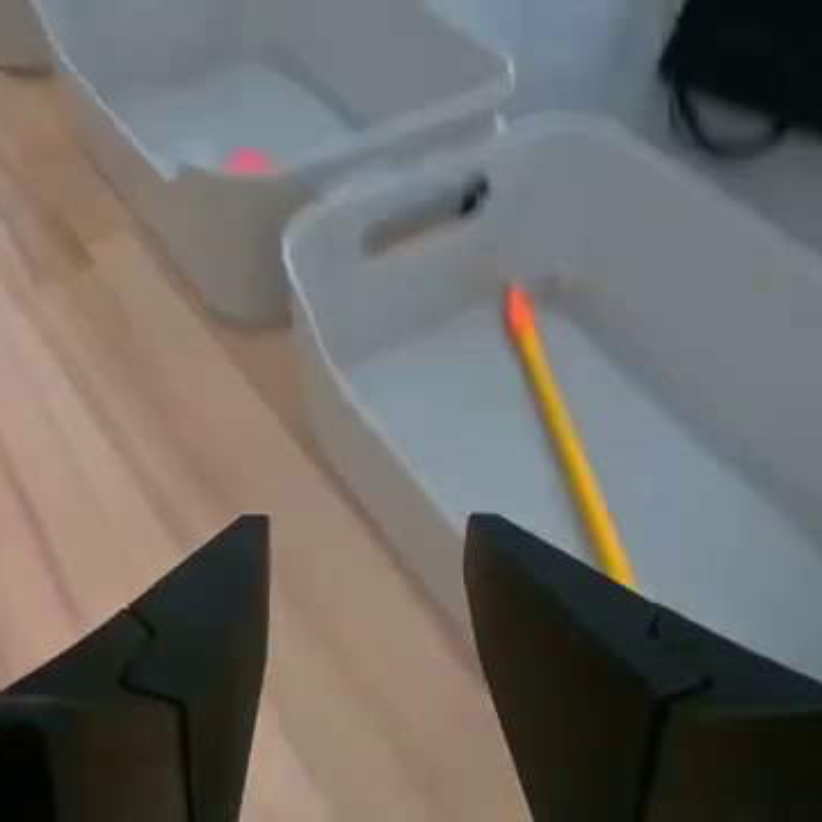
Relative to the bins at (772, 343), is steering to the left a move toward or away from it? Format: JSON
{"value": "away from"}
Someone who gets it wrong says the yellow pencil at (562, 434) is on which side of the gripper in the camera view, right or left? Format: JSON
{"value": "left"}
